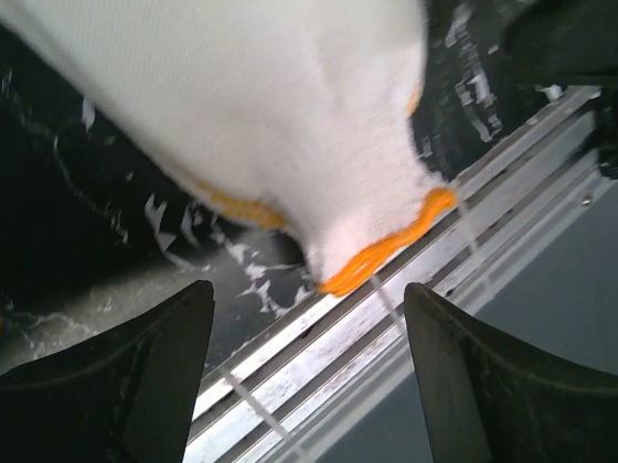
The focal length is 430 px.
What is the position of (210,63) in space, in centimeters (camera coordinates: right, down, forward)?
(-3.4, -5.7, 14.8)

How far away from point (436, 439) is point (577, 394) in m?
0.066

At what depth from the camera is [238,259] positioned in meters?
0.193

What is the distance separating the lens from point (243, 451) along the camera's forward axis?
8.81 inches

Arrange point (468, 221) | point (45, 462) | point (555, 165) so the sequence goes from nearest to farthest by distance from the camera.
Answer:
point (45, 462) → point (468, 221) → point (555, 165)

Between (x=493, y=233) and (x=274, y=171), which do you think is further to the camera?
(x=493, y=233)

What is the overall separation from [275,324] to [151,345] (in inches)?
4.93

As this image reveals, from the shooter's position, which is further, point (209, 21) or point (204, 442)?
point (204, 442)

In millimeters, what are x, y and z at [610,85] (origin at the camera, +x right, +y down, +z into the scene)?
(100, -49, 142)

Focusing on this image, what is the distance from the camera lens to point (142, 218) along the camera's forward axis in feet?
0.551

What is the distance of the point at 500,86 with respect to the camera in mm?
245

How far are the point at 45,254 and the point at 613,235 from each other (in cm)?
39.9

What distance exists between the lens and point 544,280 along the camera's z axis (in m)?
0.318

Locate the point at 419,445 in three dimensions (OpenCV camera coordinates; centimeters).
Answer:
(7.7, 14.9, 29.5)

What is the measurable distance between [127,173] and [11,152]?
0.119 feet

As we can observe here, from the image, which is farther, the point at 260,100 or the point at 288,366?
the point at 288,366

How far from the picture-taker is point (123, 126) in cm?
15.2

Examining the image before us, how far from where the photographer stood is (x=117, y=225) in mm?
164

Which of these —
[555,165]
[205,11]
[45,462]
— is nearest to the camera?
[45,462]

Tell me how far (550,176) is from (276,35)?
22.4 centimetres

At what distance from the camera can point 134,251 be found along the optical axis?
170 millimetres

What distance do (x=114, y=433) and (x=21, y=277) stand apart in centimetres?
10.5

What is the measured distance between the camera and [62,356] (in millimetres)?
83
